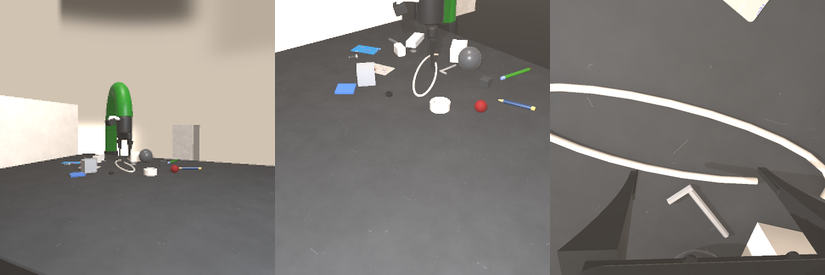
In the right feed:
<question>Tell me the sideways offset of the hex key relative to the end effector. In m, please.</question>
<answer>Roughly 0.010m right for the hex key.</answer>
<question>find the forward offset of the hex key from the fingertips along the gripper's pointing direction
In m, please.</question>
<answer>0.029m more.</answer>
